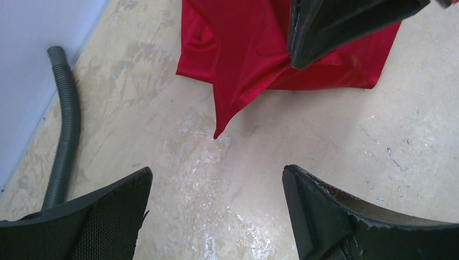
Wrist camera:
What is the Euclidean distance from the gripper fingertips to the black ribbed hose, in inches? Leave out the unit.
11.9

